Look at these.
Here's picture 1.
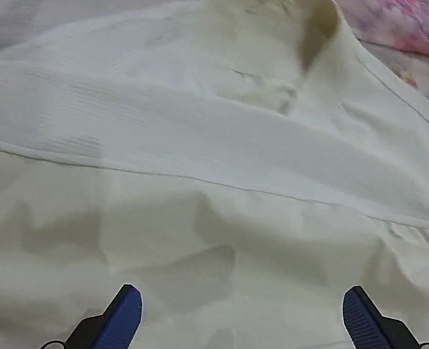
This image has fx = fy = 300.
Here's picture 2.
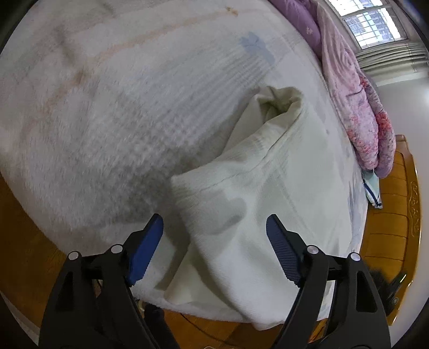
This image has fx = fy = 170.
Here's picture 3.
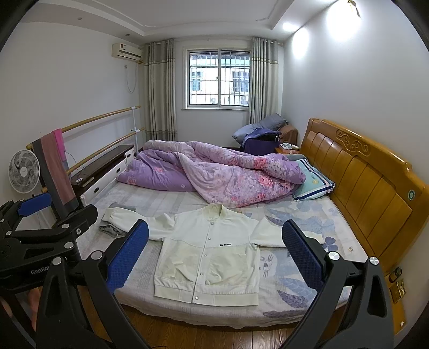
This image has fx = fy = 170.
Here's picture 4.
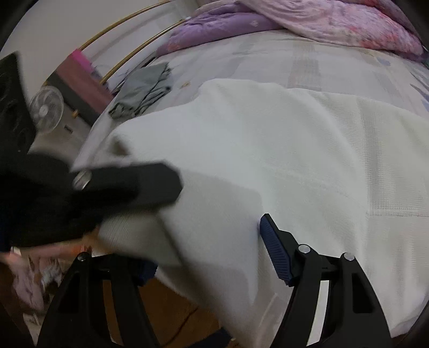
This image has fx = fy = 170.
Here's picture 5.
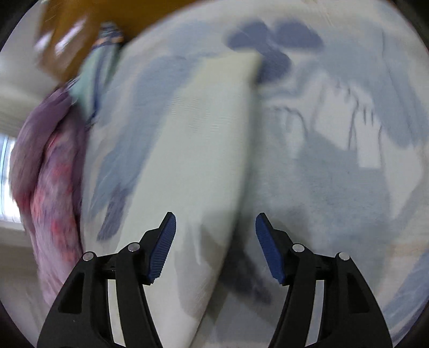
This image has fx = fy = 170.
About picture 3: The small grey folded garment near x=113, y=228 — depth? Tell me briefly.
The camera is 834 mm from the small grey folded garment near x=113, y=228.
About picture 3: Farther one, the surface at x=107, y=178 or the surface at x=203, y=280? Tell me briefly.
The surface at x=107, y=178 is deeper.
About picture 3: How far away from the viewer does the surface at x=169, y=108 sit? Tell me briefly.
Roughly 3274 mm from the viewpoint.
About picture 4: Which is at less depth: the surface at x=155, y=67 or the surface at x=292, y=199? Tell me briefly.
The surface at x=292, y=199 sits closer.
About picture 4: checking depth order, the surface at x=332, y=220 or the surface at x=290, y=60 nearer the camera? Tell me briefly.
the surface at x=332, y=220
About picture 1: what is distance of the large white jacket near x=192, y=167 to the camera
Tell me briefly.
The camera is 197 mm from the large white jacket near x=192, y=167.
